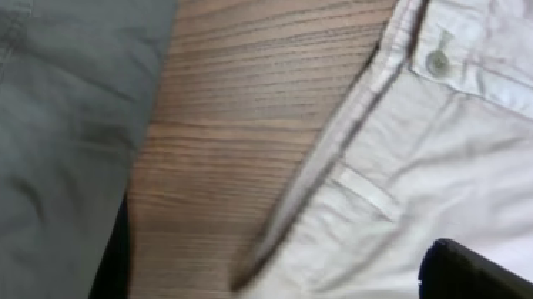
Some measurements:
Input: If you were aiming the camera, would you swing it left or right to put the button at (435, 61) dead centre? Return JSON.
Output: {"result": "right"}
Input: To close up the packing gap between the gripper and the button at (435, 61), which direction should the button at (435, 61) be pushed, as seen from the camera, right or left? Return JSON.
Output: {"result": "left"}
